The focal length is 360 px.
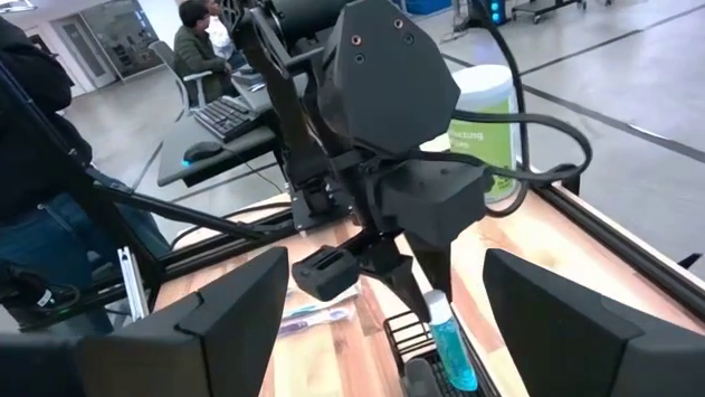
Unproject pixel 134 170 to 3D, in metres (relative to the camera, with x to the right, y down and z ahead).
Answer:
(-2.037, -0.261, 3.372)

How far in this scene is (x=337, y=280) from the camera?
0.788 ft

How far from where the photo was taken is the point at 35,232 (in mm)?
707

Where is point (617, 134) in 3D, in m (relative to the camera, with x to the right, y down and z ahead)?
(1.607, -0.386, 2.186)

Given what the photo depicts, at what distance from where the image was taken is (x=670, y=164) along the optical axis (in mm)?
1854

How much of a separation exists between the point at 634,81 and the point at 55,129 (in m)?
3.36

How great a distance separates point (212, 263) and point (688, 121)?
8.809ft

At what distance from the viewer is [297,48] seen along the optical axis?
239mm

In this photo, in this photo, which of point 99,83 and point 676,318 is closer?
point 676,318

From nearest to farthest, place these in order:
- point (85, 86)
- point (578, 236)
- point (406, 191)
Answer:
point (406, 191) < point (578, 236) < point (85, 86)

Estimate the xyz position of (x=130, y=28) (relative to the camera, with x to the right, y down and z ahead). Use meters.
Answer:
(-2.773, -2.118, 4.497)

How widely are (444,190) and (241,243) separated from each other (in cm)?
59.2

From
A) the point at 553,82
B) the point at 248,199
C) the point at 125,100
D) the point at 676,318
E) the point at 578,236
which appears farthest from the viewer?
the point at 125,100

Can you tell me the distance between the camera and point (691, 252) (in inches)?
56.51

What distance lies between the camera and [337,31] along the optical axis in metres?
0.18

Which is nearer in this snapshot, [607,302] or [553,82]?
[607,302]

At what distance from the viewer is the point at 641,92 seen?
2.49 metres

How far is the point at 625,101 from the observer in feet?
8.06

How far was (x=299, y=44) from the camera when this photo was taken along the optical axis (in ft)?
0.78

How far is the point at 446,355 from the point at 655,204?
1924 mm

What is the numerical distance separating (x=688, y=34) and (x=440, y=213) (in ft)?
13.61

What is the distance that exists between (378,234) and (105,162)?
168.62 inches

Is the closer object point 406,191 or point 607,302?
point 607,302
